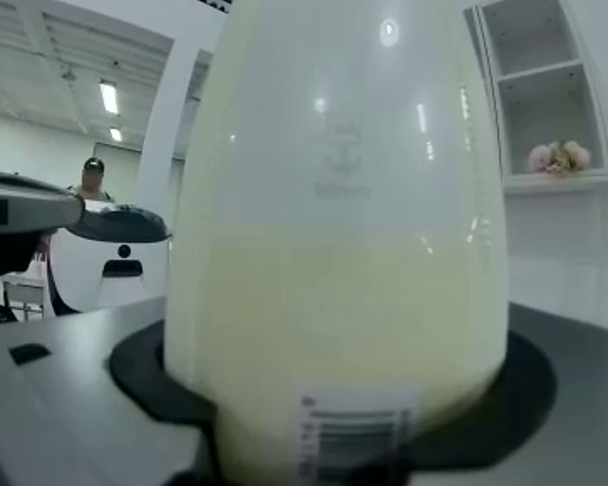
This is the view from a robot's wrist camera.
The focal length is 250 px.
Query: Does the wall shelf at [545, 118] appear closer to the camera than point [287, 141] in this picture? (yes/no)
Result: No.
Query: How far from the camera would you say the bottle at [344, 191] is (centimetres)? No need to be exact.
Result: ~6 cm.
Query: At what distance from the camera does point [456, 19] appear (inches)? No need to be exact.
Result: ~2 in.
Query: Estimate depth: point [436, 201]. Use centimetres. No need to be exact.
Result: ~6 cm.
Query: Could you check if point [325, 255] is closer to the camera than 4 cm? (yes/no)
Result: No.
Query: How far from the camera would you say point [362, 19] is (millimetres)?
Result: ~61 mm.
